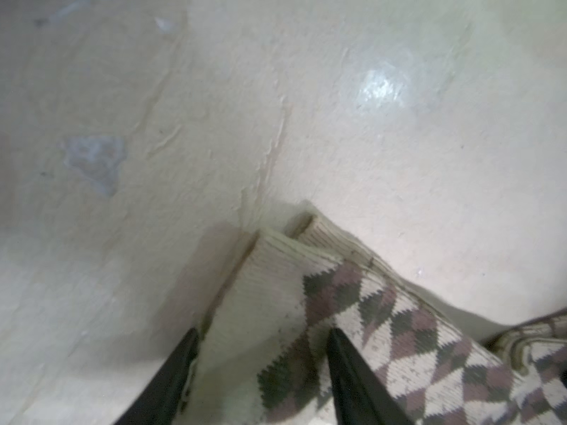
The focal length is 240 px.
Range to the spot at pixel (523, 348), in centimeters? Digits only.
15.8

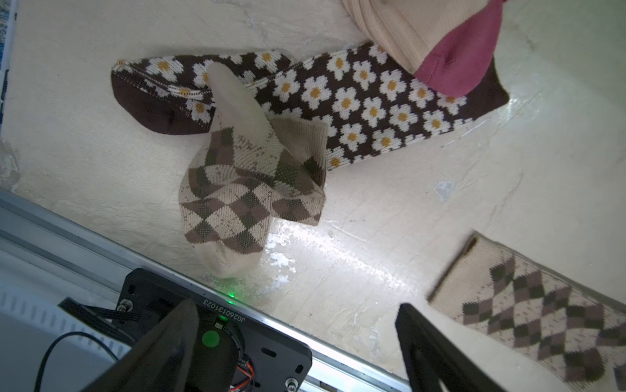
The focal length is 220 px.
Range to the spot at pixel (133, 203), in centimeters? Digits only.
19.9

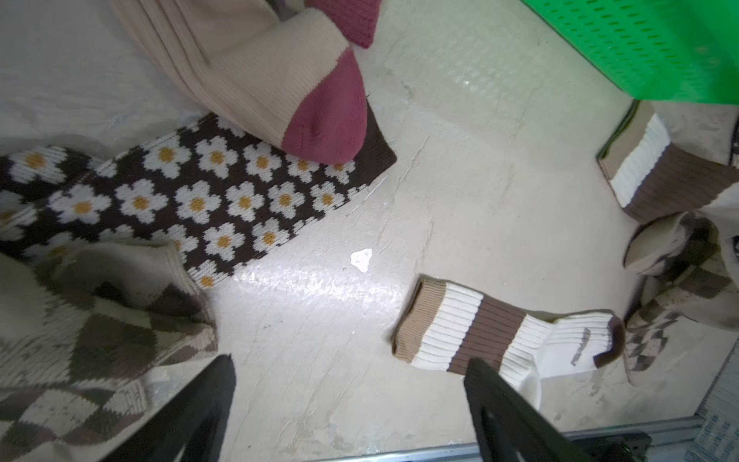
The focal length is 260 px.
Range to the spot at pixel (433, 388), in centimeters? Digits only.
24.1

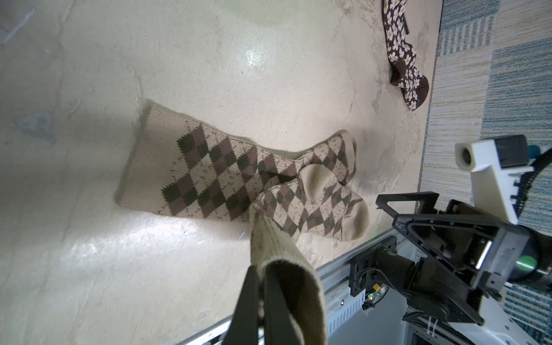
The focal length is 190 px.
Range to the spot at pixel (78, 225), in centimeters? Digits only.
12.5

